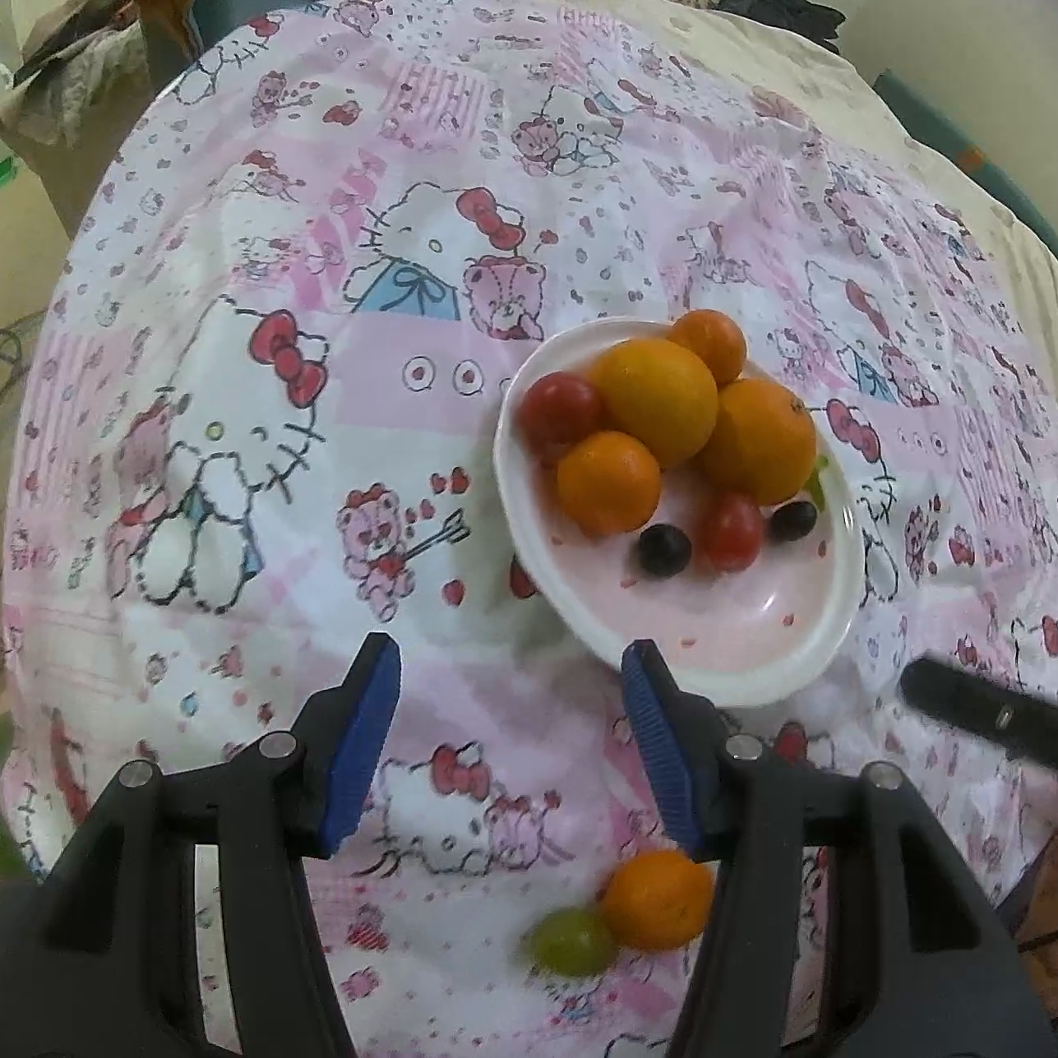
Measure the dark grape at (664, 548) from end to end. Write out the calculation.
True span: about 2.3 cm
Edges: (664, 524), (664, 577)
Span in pixels = 577 - 524 = 53 px
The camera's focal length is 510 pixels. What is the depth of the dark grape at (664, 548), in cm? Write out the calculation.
Depth = focal length * true span / span in pixels = 510 * 2.3 / 53 = 22.1 cm
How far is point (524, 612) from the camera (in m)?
0.196
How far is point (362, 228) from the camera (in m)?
0.240
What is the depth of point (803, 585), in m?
0.222
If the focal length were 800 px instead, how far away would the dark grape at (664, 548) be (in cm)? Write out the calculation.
Depth = focal length * true span / span in pixels = 800 * 2.3 / 53 = 34.7 cm
